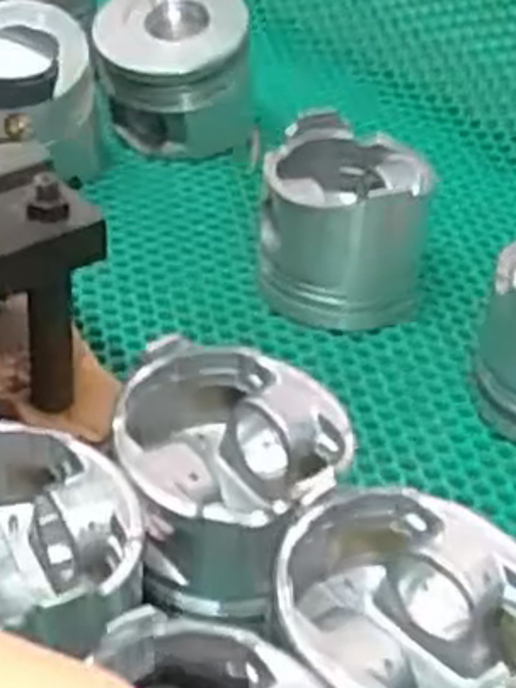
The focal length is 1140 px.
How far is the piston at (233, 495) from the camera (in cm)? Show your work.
Edges: (233, 347), (233, 621)
True size ≈ 11.8 cm
Size in the image = 621 − 347 = 274 px
Distance from the camera = focal length × true size / size in the image = 1140 × 11.8 / 274 = 49.1 cm
